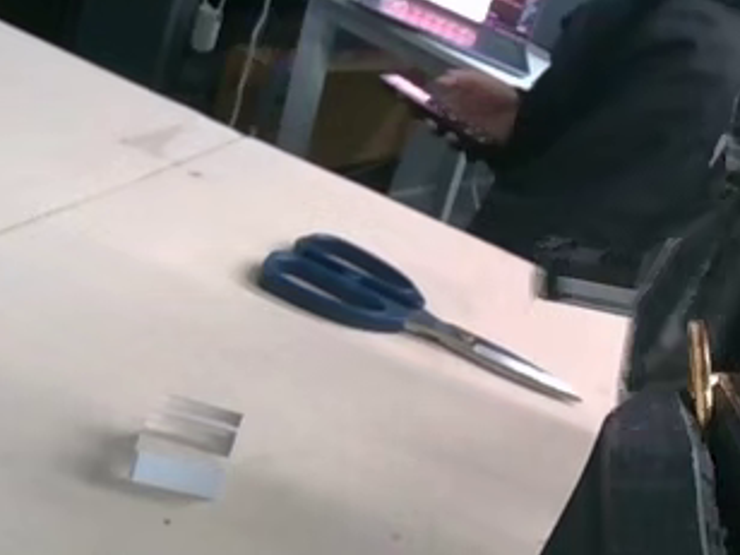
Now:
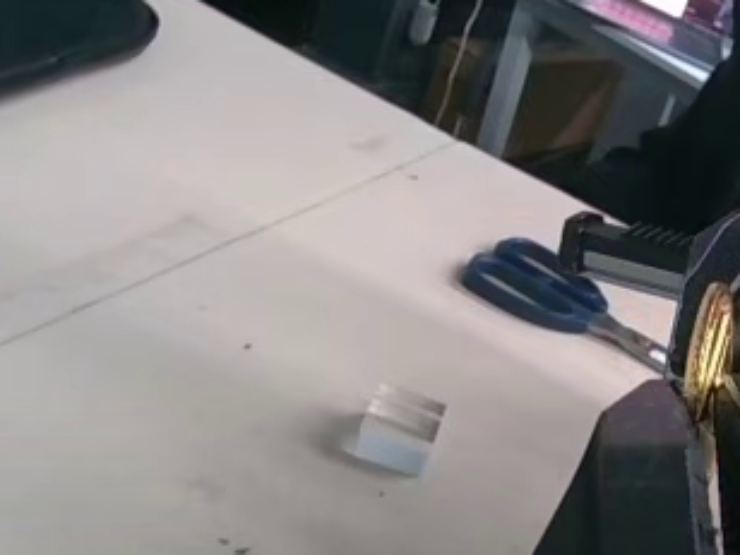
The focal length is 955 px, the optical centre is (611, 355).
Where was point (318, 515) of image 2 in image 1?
[85, 554]
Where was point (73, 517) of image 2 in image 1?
out of view
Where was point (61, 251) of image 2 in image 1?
out of view
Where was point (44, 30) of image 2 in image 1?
out of view
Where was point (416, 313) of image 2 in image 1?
[203, 318]
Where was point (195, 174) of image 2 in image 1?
out of view
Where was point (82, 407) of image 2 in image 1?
out of view
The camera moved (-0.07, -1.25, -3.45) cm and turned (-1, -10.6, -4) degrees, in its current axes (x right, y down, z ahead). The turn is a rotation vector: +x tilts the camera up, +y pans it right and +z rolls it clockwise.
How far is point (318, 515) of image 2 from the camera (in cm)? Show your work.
In image 1: (85, 554)
Lens distortion: too large to triangulate
Estimated depth ≈ 33.1 cm
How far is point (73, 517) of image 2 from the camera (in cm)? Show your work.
In image 1: out of view, so can't triangulate
Estimated depth ≈ 29.0 cm
